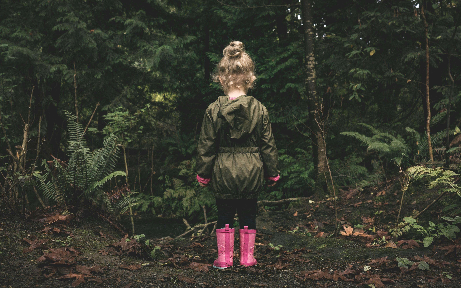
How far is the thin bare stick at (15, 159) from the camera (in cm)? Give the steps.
Edge pixels: (8, 149), (17, 171)
Physical size ≈ 27.0 cm
Apparent size = √((17 − 8)² + (171 − 149)²) = 24 px
Focal length ≈ 270 px
Depth = focal length × physical size / apparent size = 270 × 27.0 / 24 = 303.8 cm
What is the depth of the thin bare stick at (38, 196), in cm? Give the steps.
Edge pixels: (32, 186), (44, 208)
Physical size ≈ 29.9 cm
Apparent size = √((44 − 32)² + (208 − 186)²) = 25 px
Depth = focal length × physical size / apparent size = 270 × 29.9 / 25 = 322.9 cm
